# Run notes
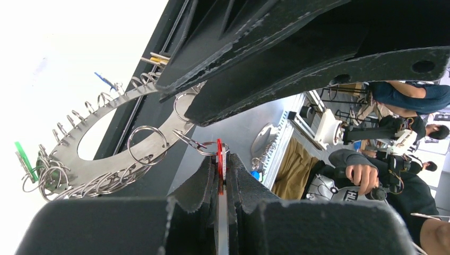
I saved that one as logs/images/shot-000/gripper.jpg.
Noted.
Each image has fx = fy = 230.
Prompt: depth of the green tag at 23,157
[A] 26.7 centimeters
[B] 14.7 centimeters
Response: A

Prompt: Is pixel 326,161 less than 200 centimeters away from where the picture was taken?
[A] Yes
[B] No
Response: A

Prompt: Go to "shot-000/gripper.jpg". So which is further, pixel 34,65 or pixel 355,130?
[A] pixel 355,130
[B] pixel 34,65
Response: A

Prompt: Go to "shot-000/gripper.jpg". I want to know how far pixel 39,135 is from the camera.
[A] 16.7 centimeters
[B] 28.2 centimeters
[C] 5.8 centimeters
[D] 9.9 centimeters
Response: B

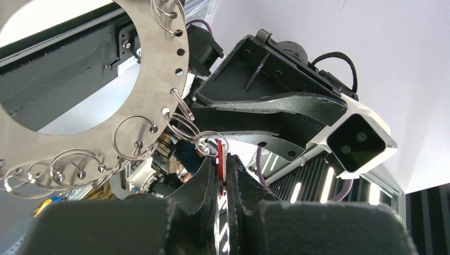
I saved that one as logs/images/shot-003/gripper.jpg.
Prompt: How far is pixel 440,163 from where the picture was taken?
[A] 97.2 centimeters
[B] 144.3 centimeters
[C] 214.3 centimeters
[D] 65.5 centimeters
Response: D

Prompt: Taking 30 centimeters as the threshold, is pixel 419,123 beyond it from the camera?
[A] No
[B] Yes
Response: B

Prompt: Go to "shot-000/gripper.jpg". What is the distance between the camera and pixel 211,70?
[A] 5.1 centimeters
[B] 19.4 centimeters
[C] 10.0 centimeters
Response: C

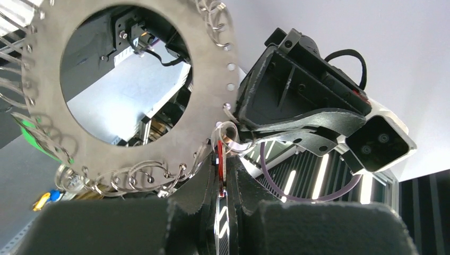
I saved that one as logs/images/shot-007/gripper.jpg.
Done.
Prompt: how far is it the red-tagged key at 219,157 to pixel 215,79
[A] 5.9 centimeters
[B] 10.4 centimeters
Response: A

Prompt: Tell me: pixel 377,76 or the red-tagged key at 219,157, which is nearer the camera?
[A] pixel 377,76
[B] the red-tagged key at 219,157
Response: B

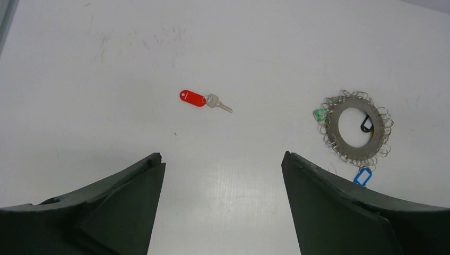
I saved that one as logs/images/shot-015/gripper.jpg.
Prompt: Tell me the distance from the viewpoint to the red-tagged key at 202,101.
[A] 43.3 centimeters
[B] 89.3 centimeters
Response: A

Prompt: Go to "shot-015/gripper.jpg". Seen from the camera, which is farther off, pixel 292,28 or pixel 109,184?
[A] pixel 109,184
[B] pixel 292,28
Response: B

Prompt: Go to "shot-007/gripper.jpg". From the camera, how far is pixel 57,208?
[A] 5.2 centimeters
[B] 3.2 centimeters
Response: B

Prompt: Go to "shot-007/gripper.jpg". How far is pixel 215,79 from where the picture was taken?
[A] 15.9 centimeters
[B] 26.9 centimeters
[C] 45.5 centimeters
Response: A

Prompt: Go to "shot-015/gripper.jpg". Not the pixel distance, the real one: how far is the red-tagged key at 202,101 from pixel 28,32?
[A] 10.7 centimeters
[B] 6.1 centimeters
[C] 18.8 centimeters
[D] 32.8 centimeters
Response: D

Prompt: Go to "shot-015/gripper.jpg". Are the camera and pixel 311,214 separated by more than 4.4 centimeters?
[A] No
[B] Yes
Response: B

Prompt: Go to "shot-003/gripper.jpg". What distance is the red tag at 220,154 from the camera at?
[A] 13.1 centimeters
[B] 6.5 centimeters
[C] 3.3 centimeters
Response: A

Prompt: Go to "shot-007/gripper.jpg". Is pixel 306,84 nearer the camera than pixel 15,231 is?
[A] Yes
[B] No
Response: A

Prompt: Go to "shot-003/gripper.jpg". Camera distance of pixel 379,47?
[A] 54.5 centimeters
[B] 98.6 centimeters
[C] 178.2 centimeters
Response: A

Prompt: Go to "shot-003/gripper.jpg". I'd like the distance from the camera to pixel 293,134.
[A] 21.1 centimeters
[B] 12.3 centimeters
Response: A

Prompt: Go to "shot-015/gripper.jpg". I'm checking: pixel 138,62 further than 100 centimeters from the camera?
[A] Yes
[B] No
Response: B

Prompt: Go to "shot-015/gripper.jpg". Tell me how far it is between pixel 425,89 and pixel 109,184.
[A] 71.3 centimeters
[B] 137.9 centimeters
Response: A

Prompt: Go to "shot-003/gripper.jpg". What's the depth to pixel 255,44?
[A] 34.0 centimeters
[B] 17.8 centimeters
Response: B

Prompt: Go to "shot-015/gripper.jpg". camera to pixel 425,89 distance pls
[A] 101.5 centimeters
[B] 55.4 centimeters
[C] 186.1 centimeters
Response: B

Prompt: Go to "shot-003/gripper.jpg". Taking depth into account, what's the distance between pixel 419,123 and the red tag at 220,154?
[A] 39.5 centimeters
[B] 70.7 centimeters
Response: B

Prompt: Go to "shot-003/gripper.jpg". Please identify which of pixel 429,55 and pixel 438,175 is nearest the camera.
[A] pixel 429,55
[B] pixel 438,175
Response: A

